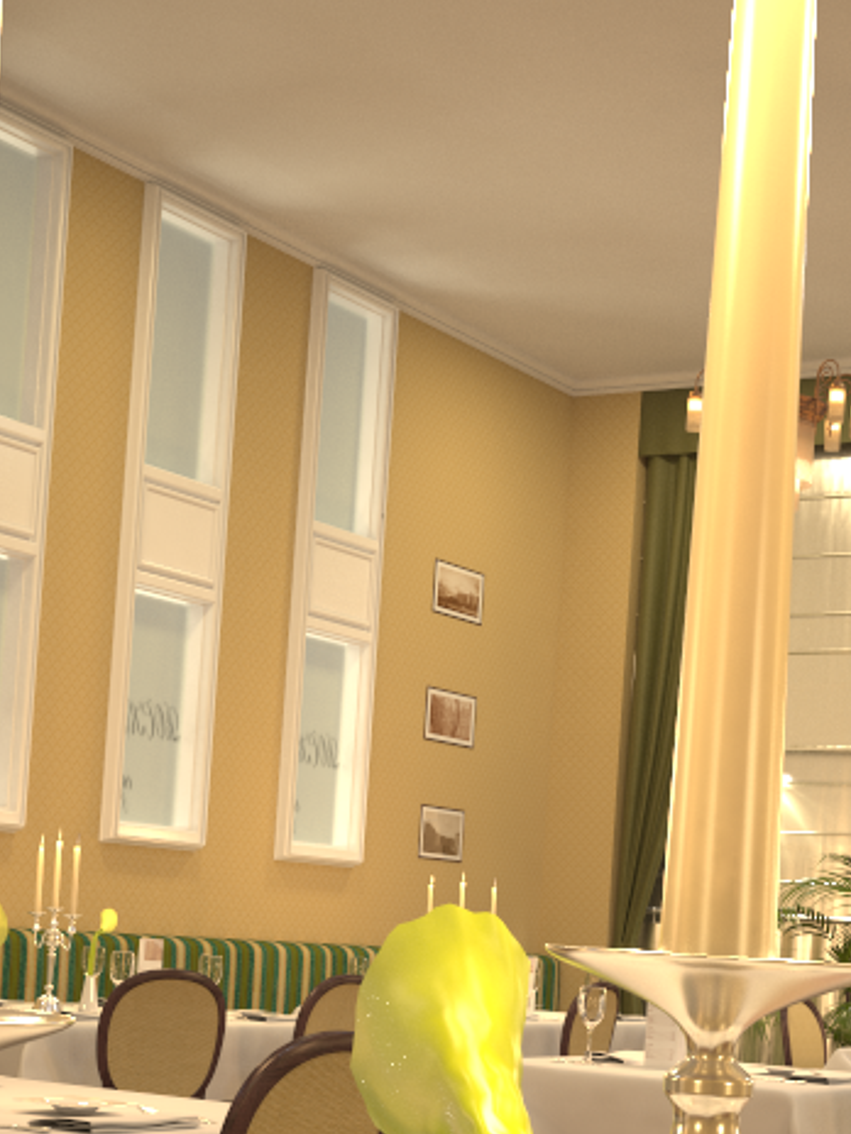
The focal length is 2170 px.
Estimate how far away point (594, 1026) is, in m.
6.488
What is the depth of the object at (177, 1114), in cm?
389.8
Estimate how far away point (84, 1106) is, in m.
3.855
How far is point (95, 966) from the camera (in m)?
7.698
